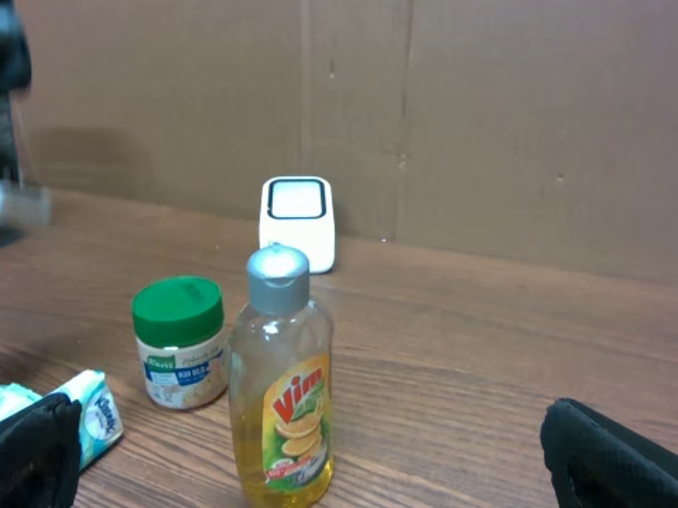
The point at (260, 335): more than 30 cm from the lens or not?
No
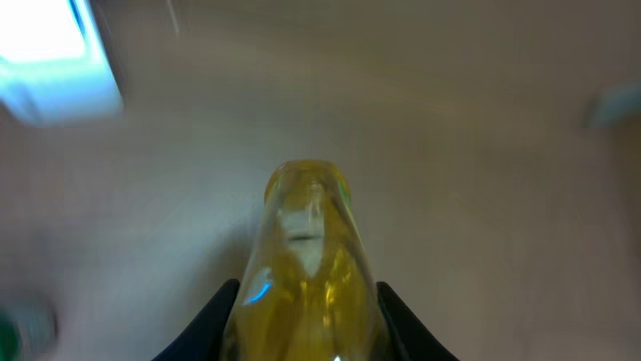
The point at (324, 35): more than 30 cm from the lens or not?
Yes
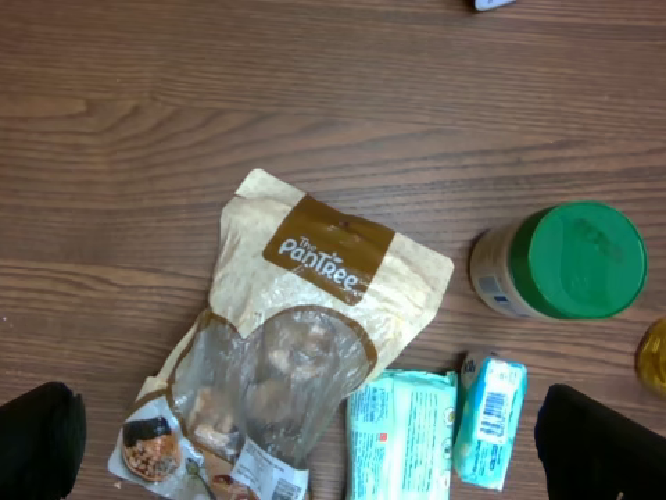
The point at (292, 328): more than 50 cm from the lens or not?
No
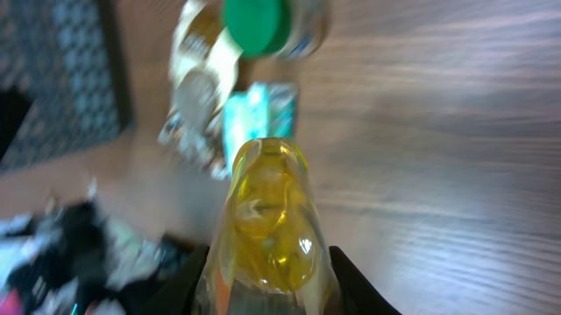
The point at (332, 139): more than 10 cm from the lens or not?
Yes
